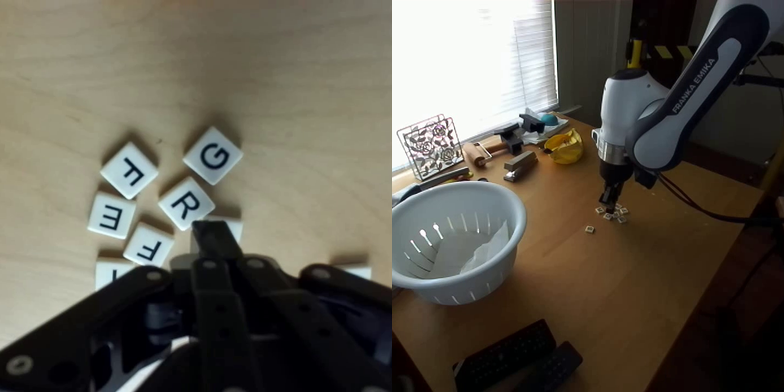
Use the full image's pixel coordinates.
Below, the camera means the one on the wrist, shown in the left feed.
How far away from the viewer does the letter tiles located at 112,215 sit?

7.0 inches

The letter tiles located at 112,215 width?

0.7 inches

